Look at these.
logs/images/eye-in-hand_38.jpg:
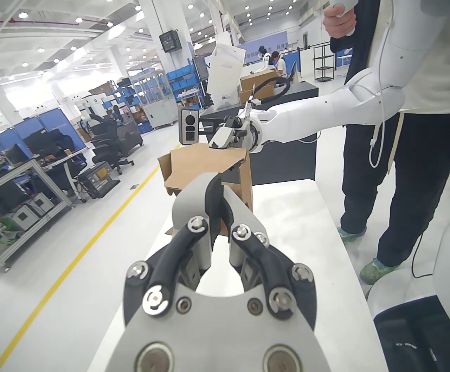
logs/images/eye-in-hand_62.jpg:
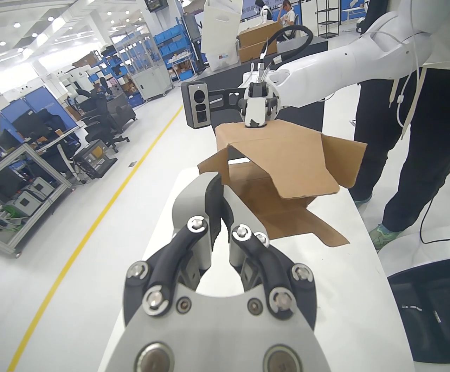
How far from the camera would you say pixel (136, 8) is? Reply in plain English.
I'd say 515 centimeters.
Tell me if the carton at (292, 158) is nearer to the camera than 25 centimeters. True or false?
true
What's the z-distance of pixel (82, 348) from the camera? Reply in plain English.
I'd estimate 97 centimeters.
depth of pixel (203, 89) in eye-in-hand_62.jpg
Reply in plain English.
Its depth is about 25 centimeters.
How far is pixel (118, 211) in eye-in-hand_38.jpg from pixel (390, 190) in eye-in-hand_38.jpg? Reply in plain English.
My estimate is 286 centimeters.
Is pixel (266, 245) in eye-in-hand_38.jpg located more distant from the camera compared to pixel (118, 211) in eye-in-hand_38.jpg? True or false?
false
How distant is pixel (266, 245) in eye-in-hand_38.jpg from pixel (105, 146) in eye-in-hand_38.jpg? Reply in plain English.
Close to 437 centimeters.
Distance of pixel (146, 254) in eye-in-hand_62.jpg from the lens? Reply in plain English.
Roughly 51 centimeters from the viewpoint.
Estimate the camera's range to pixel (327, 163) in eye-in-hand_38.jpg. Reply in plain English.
Roughly 182 centimeters from the viewpoint.
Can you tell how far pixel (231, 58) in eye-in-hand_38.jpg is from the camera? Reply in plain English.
Close to 103 centimeters.
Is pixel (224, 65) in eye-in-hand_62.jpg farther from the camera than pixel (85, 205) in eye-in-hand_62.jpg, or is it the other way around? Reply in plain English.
That's pixel (85, 205) in eye-in-hand_62.jpg.
